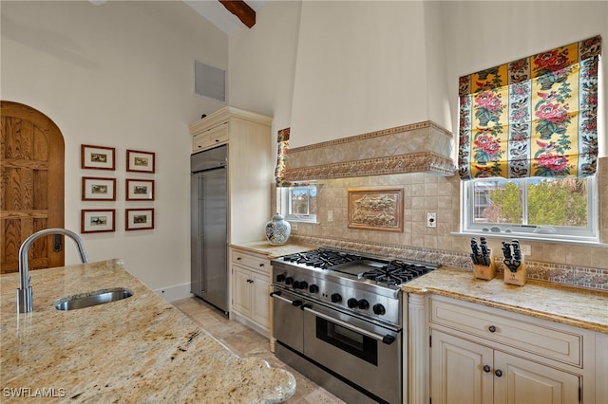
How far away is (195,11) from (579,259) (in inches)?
203

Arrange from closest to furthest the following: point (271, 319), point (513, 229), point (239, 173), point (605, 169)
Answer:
1. point (605, 169)
2. point (513, 229)
3. point (271, 319)
4. point (239, 173)

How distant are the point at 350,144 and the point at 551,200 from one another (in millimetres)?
1431

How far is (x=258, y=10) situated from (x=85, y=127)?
269 cm

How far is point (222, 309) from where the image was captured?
3.52 m

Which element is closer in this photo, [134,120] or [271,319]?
[271,319]

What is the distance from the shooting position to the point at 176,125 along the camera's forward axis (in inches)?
159

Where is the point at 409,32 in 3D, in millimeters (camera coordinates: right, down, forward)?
(743, -1190, 2008)

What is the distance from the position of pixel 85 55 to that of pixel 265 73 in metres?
2.10

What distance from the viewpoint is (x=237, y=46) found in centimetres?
439

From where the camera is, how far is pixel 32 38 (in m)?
3.01

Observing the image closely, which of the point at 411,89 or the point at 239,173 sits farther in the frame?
the point at 239,173

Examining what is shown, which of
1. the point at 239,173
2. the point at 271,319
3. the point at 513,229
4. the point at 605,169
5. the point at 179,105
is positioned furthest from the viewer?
the point at 179,105

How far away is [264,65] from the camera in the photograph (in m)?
3.88

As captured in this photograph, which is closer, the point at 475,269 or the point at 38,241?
the point at 475,269

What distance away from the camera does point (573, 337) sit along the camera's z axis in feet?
4.29

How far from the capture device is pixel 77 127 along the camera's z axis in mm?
3287

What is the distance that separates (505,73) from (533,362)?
183cm

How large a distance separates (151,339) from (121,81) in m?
3.71

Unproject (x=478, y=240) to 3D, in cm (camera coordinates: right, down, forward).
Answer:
(129, 28, 211)

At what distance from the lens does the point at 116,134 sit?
11.7 ft

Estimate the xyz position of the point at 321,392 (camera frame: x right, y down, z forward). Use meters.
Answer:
(0.13, 1.45, 2.18)

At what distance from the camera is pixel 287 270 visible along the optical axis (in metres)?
2.50
